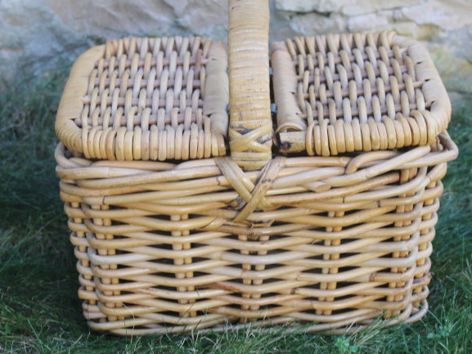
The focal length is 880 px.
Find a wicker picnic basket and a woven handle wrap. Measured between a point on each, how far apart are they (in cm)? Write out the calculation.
Wicker picnic basket: at (248, 196), depth ~ 85.4 cm
Woven handle wrap: at (249, 75), depth ~ 82.8 cm
Gap in the image plane ~ 11.6 cm
Depth gap = 85.4 - 82.8 = 2.6 cm
Distance = sqrt(gap in the image plane**2 + depth gap**2) = sqrt(11.6**2 + 2.6**2) = 11.9 cm
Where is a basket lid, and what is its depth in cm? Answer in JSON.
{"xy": [357, 94], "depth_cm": 91.7}
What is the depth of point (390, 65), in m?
0.96
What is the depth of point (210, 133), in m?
0.86
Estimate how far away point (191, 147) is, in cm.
85.5
